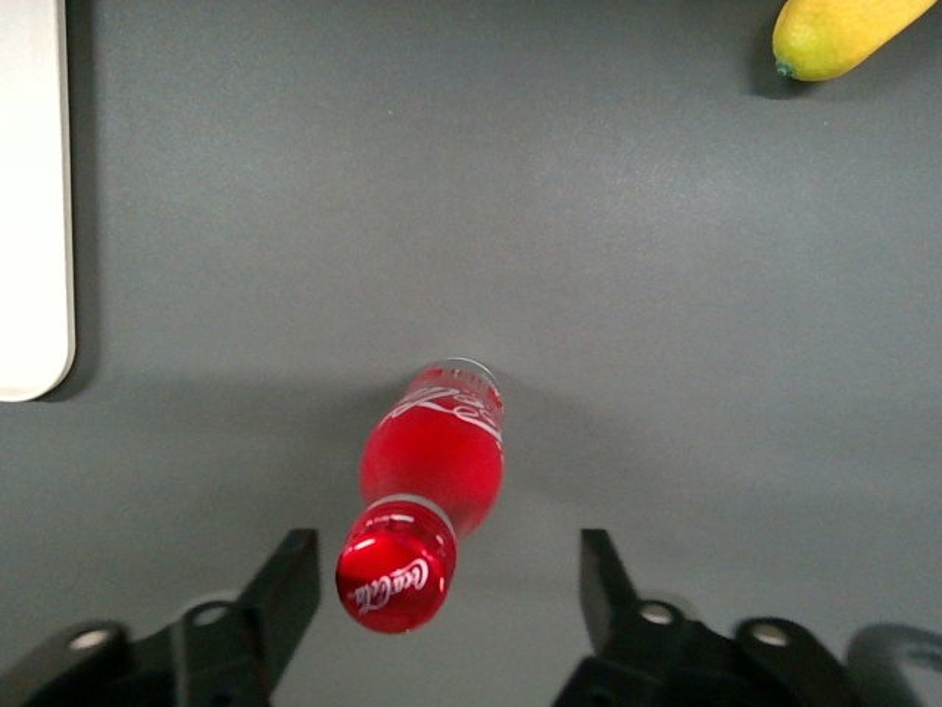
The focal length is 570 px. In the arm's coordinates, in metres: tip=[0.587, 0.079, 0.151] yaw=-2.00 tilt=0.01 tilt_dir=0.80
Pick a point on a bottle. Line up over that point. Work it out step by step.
Bottle: pixel (433, 455)
Where the gripper would land: (442, 548)
Error right in the image: about -0.004 m
Error up in the image: about 0.020 m
Image right, in the arm's axes = (cos(yaw), sin(yaw)) = (cos(-2.00), sin(-2.00)) = (-0.416, -0.909)
Image up, in the arm's axes = (-sin(yaw), cos(yaw)) = (0.909, -0.416)
Move = error right * image right + error up * image up = -0.004 * (-0.416, -0.909) + 0.020 * (0.909, -0.416) = (0.020, -0.005) m
New position = tip + move = (0.587, 0.079) + (0.020, -0.005) = (0.607, 0.074) m
Length of the move = sqrt(0.020^2 + (-0.005)^2) = 0.021 m
Already lined up (within 0.02 m)? 0.021 >= 0.02, so no
